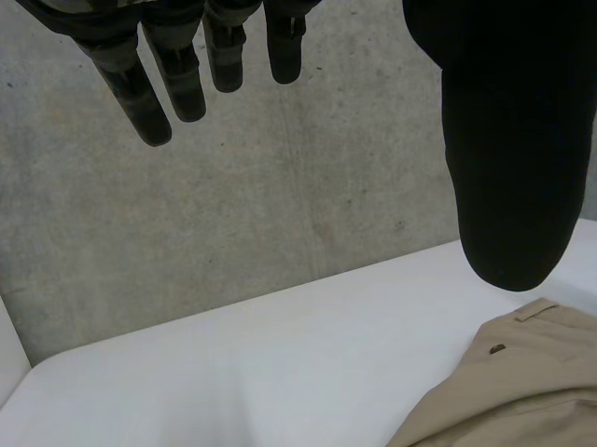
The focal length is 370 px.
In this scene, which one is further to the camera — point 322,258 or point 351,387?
point 322,258

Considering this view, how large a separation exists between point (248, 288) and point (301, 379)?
11.03 inches

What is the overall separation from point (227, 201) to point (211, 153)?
96 millimetres

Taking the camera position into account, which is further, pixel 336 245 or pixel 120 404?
pixel 336 245

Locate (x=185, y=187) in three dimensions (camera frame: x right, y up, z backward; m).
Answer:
(-0.213, 0.073, -0.684)

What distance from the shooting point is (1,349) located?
1.945 ft

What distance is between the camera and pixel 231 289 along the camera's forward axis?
75.0 cm

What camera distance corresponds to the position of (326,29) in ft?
2.270

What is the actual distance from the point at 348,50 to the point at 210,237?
0.454 meters

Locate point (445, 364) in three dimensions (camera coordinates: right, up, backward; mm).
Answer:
(194, -184, -484)

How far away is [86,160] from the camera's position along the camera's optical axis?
24.79 inches

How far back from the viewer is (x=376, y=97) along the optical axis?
2.452 feet

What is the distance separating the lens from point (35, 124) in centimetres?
59.8

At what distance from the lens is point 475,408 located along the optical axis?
1.130 ft

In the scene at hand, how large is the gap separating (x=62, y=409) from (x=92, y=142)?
0.425m

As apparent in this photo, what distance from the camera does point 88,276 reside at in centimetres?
67.0

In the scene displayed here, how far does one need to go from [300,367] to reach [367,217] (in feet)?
1.230

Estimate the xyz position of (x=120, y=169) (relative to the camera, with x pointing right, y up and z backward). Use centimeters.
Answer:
(-31.8, 10.1, -64.8)

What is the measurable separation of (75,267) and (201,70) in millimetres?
424

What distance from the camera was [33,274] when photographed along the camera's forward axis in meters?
0.645
